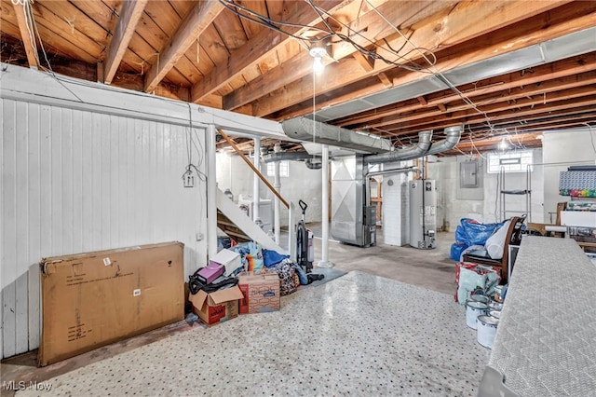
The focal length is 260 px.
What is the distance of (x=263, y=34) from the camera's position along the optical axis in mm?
2025

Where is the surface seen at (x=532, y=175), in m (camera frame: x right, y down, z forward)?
(5.91, -0.58, 6.63)

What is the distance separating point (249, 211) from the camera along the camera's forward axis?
635cm

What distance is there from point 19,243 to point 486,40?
402 centimetres

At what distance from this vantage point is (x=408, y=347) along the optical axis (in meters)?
2.17

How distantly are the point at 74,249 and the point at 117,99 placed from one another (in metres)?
1.40

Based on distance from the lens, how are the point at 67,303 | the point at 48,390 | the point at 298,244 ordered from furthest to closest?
the point at 298,244
the point at 67,303
the point at 48,390

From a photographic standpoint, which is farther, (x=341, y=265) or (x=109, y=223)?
(x=341, y=265)

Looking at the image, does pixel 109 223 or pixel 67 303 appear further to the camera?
pixel 109 223

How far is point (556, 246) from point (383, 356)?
1458 millimetres

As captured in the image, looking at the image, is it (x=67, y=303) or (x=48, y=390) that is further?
(x=67, y=303)

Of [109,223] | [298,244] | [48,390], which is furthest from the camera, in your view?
[298,244]

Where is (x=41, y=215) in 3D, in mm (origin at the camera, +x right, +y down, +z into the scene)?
(-2120, 142, 2172)

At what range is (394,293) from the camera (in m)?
3.32

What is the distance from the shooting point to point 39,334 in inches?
85.7

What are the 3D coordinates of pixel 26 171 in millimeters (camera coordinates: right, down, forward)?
(-2174, -213, 2105)

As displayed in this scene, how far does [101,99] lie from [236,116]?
1.37 meters

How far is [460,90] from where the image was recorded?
9.70ft

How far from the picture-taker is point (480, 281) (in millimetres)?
2746

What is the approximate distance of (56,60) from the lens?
7.63ft

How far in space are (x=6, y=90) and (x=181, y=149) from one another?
1.32 m

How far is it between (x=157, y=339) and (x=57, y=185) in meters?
1.58

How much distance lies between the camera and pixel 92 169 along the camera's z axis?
240 centimetres
